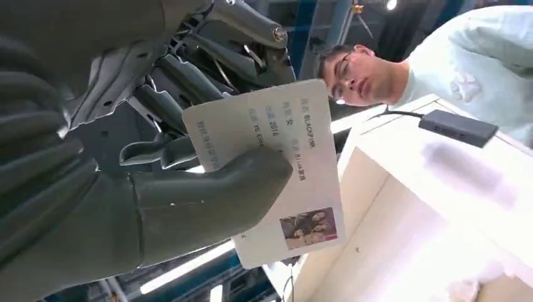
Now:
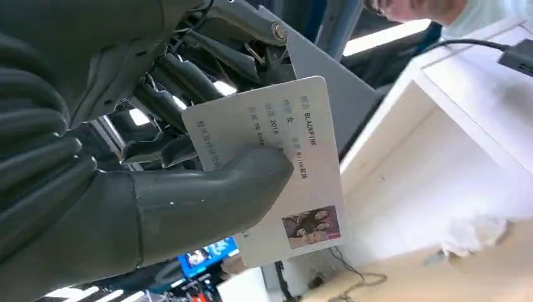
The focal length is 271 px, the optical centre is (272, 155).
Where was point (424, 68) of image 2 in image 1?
[362, 135]
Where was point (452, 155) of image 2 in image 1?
[413, 219]
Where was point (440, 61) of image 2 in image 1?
[375, 129]
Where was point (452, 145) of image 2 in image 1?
[412, 209]
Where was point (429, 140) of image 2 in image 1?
[391, 206]
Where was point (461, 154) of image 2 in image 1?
[421, 217]
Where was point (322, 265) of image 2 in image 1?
out of view
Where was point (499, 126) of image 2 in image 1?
[432, 179]
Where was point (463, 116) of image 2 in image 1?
[401, 172]
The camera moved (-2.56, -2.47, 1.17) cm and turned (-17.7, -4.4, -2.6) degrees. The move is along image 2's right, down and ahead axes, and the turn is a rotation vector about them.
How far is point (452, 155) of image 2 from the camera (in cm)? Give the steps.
In image 1: (413, 219)
Lens distortion: small
Without the rotation = (413, 219) rotated by (17.7, 4.4, 2.6) degrees = (435, 142)
Parallax in x = 435 - 452 = -17 px
Pixels from centre = 435 - 272 = 163 px
Depth = (focal length × move right - pixels from centre × move ahead) / parallax = (271 × (-2.56) - 163 × 1.17) / (-17) = (-693.76 - 190.71) / (-17) = -884.47 / (-17) = 52.0 cm
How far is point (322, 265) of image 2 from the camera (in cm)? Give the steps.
In image 1: out of view, so can't triangulate
Depth ≈ 119.9 cm
